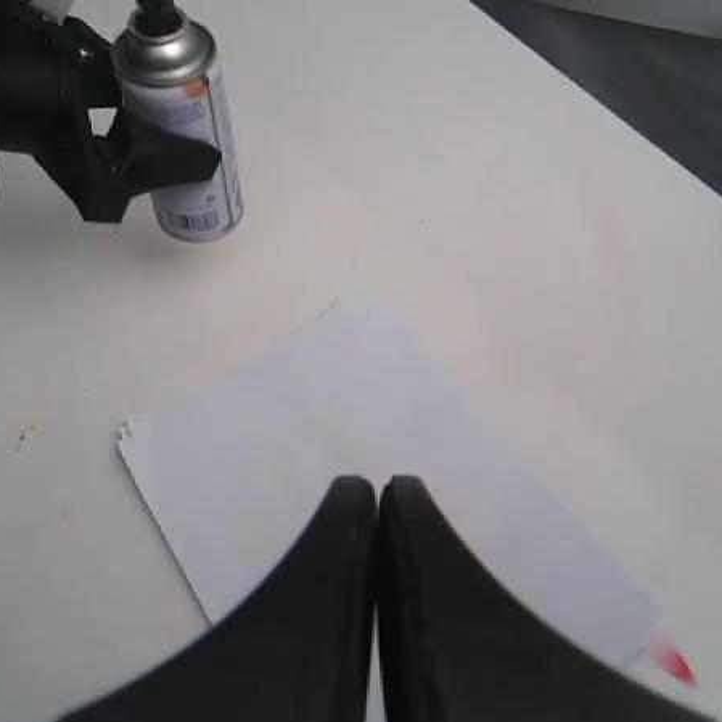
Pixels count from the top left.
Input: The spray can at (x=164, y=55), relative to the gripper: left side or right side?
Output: left
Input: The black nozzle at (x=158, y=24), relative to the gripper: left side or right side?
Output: left
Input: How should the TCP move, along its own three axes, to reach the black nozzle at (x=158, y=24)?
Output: 0.120m left / 0.092m up / 0.417m forward
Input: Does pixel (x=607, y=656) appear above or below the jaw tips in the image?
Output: below
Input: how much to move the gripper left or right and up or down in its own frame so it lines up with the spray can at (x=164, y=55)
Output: 0.117m left / 0.075m up
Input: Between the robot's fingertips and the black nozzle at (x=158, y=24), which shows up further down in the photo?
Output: the robot's fingertips
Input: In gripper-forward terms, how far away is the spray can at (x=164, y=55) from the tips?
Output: about 0.412m
